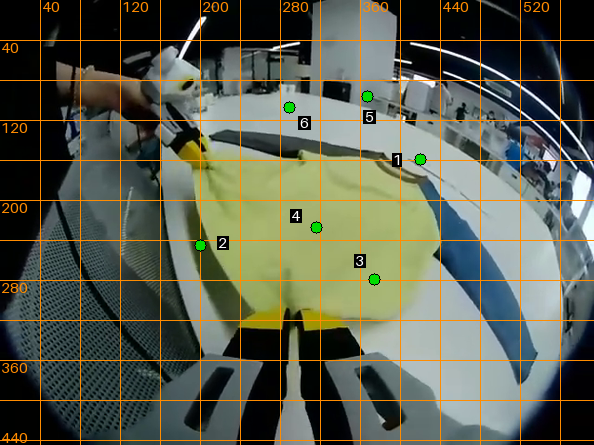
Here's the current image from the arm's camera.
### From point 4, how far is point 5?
Somewhere around 3057 mm.

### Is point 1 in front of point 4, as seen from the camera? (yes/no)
No

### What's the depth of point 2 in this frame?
The camera is 226 mm from point 2.

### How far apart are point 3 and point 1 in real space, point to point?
Straight line: 474 mm.

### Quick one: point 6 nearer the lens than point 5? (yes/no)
Yes

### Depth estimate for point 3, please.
Approximately 184 mm.

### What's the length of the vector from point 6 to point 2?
Just about 889 mm.

